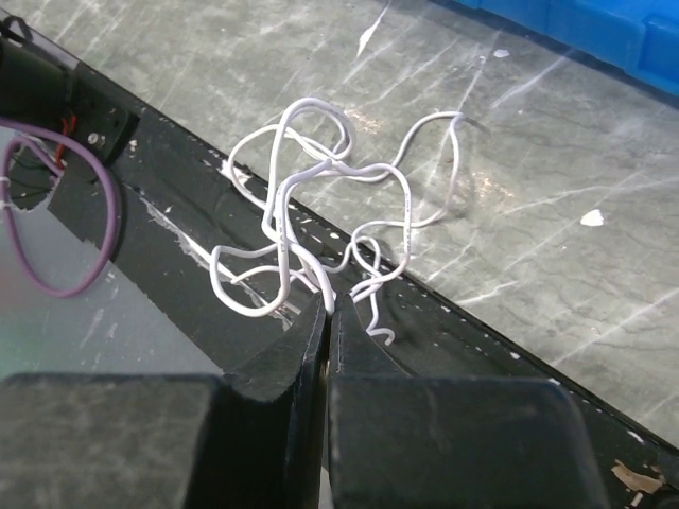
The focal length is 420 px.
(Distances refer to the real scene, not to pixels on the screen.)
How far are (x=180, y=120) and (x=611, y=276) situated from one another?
12.23 inches

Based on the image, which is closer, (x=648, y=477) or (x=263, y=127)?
(x=648, y=477)

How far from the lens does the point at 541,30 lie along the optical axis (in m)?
0.200

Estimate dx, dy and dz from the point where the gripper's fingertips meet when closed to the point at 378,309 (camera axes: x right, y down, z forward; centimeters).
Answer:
(2.3, 1.4, 9.0)

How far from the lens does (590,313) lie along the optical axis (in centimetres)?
19.8

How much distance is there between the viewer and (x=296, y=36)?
29.4 cm

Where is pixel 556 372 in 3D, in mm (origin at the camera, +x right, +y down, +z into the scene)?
(101, 58, 200)

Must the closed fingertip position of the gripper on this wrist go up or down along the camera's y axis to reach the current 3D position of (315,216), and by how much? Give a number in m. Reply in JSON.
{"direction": "up", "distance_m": 0.041}

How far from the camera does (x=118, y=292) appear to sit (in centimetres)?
32.1

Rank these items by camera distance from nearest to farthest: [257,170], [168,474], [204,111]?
[168,474]
[257,170]
[204,111]

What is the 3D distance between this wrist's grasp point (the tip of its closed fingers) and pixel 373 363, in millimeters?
66

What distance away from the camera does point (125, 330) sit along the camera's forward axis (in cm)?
31.2

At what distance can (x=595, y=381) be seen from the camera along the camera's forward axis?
0.193m

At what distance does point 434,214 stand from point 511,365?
0.292 ft

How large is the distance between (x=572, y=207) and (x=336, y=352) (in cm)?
17.0

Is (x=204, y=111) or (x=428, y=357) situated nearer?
(x=428, y=357)

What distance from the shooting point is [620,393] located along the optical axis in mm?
188

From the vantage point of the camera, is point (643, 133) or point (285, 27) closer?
point (643, 133)

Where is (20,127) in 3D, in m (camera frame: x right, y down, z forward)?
(-0.279, -0.106, 0.351)

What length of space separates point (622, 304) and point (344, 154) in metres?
0.171

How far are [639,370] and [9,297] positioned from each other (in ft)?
1.575

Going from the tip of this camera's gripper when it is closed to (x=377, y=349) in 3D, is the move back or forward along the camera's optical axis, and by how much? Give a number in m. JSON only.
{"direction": "back", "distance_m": 0.056}

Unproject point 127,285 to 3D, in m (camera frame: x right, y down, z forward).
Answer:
(-0.169, 0.026, 0.318)

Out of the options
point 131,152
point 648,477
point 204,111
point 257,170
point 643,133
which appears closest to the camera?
point 648,477

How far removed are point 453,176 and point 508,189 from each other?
1.20 inches

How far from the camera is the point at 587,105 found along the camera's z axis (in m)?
0.212

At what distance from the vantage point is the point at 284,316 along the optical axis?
0.259 metres
